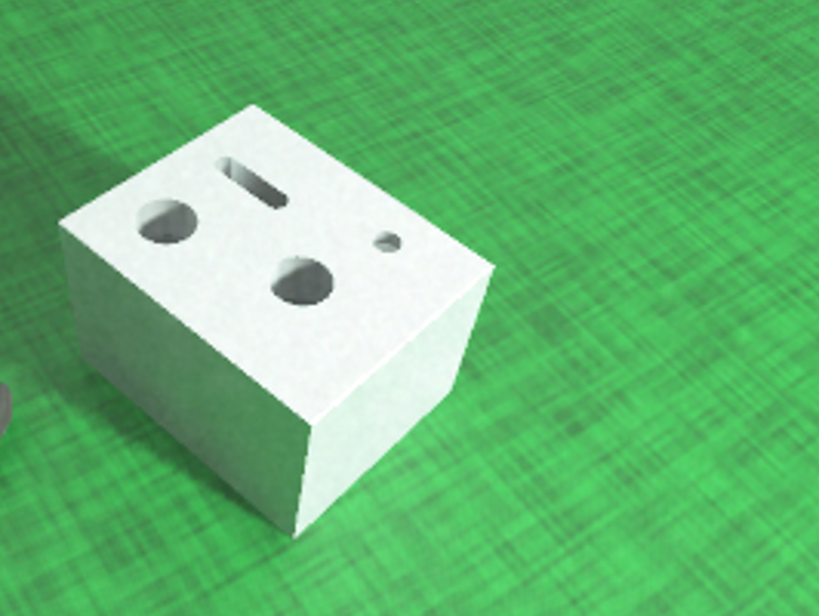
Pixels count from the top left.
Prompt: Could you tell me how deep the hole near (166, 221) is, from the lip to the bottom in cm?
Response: 1.2

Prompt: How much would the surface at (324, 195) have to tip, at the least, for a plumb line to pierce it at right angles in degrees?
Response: 0

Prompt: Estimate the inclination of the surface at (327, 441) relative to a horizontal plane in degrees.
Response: 90

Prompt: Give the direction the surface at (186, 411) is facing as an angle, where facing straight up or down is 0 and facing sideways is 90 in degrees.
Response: 90

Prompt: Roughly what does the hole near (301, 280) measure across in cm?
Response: 1.5

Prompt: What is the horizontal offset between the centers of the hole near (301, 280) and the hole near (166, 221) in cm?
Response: 3.5

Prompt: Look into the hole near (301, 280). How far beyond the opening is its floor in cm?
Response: 1.4

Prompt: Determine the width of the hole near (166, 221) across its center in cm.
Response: 1.5

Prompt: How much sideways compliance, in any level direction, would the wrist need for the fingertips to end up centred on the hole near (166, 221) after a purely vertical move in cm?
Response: 14.2

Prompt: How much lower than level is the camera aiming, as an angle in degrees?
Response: 48

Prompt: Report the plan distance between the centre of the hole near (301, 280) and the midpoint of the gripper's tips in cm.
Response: 12.4

